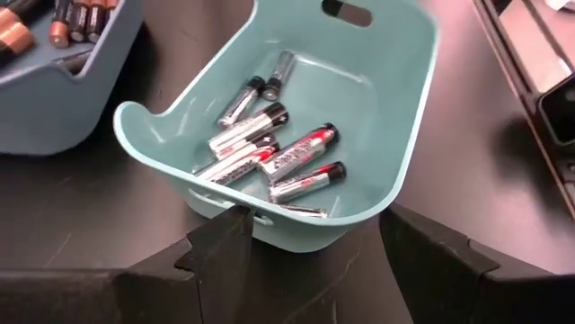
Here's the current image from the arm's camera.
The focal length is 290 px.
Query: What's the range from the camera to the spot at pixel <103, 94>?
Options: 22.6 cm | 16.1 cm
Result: 16.1 cm
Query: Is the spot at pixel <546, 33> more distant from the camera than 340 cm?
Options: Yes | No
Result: No
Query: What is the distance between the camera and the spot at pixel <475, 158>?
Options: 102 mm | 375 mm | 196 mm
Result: 196 mm
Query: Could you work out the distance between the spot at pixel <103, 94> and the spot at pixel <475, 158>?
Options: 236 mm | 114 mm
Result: 236 mm
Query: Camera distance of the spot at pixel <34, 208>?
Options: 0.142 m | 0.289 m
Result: 0.142 m
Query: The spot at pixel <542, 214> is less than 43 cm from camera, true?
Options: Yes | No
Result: Yes
